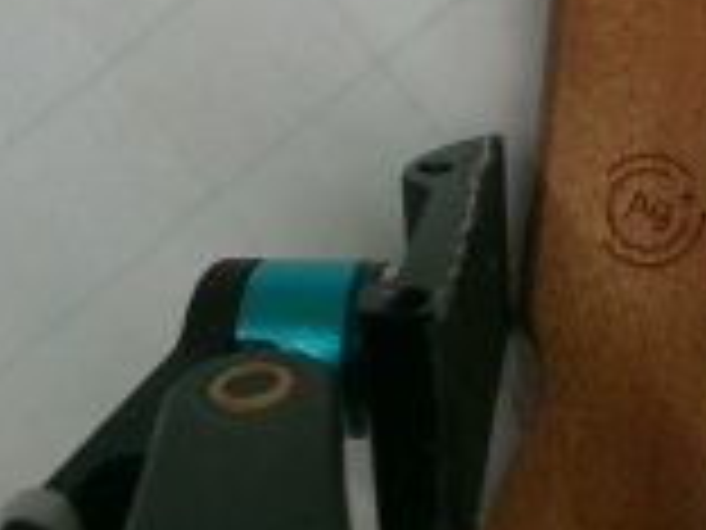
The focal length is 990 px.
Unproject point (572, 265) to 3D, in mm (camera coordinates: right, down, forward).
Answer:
(21, 0, 92)

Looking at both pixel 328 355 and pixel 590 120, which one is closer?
pixel 328 355

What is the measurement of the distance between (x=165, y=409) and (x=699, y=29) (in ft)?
0.21

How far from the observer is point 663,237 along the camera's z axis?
0.317ft

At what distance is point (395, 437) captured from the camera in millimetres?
70

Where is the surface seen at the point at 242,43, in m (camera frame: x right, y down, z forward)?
(-0.012, -0.026, 0.117)

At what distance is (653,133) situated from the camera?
9.7 centimetres

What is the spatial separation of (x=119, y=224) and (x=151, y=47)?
0.02 meters

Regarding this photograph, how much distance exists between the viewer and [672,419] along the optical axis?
0.317 ft

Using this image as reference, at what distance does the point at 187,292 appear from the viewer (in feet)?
0.39

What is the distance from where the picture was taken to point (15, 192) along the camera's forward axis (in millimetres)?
123

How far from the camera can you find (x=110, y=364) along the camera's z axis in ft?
0.39

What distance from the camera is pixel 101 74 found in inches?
4.75

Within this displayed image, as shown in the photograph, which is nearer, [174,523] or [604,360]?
[174,523]

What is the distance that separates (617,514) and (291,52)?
2.46 inches

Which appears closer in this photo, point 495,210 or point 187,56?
point 495,210

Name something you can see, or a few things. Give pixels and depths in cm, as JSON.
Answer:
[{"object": "wooden spatula", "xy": [658, 115], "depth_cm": 9.7}]
